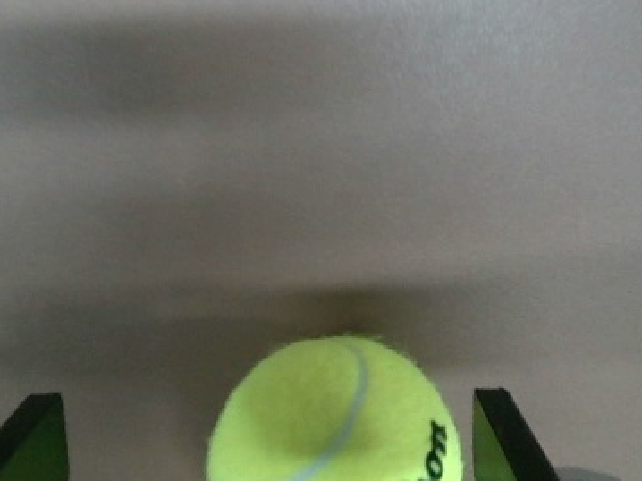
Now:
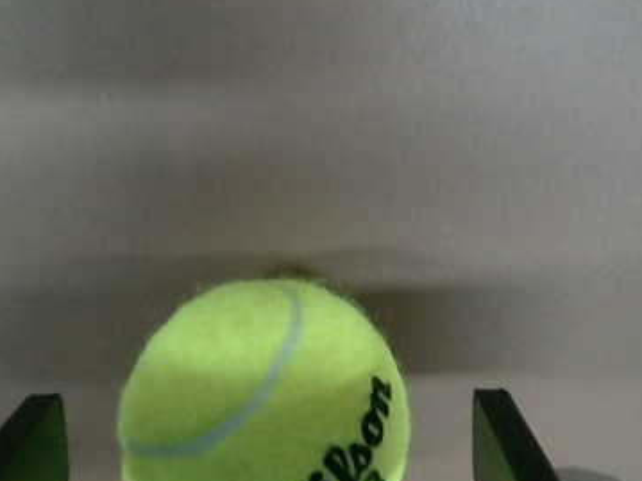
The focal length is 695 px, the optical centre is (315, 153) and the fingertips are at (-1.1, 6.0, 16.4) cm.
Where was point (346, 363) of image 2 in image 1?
[408, 410]
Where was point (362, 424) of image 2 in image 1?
[425, 463]
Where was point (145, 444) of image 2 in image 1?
out of view
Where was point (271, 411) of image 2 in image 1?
[350, 455]
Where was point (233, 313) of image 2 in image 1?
[309, 369]
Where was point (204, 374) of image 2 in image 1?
[289, 423]
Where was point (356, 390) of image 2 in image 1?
[419, 433]
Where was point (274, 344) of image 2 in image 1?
[348, 395]
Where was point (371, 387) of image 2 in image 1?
[430, 430]
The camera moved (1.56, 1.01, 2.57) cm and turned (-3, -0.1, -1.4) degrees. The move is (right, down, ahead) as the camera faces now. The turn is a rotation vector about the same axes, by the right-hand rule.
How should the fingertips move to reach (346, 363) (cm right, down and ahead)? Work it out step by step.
Match in image 1: (408, 410)
Lens distortion: small
Without the rotation = (408, 410) rotated by (3, 0.1, 1.4) degrees = (402, 372)
Parallax in x = 402 - 346 = 56 px
Pixels from centre = 402 - 315 = 87 px
Depth = (focal length * move right - pixels from centre * move ahead) / parallax = (695 * 1.56 - 87 * 2.57) / 56 = (1084.2 - 223.59) / 56 = 860.61 / 56 = 15.4 cm
Right of the camera = (x - centre x) * depth / focal length = (346 - 315) * 15.4 / 695 = 0.7 cm
Down from the camera = (y - centre y) * depth / focal length = (363 - 153) * 15.4 / 695 = 4.7 cm
Offset = (right, down, depth) - fingertips = (0.7, 4.7, 15.4) - (-1.1, 6.0, 16.4) = (1.8, -1.3, -1.0) cm
Between the fingers? maybe
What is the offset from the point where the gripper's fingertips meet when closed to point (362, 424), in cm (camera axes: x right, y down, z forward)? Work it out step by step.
Match in image 1: (425, 463)
Lens distortion: small
Without the rotation = (425, 463) rotated by (3, 0.1, 1.4) degrees = (417, 423)
Parallax in x = 417 - 362 = 55 px
Pixels from centre = 417 - 315 = 102 px
Depth = (focal length * move right - pixels from centre * move ahead) / parallax = (695 * 1.56 - 102 * 2.57) / 55 = (1084.2 - 262.14) / 55 = 822.06 / 55 = 14.9 cm
Right of the camera = (x - centre x) * depth / focal length = (362 - 315) * 14.9 / 695 = 1.0 cm
Down from the camera = (y - centre y) * depth / focal length = (424 - 153) * 14.9 / 695 = 5.8 cm
Offset = (right, down, depth) - fingertips = (1.0, 5.8, 14.9) - (-1.1, 6.0, 16.4) = (2.1, -0.2, -1.5) cm
Between the fingers? maybe
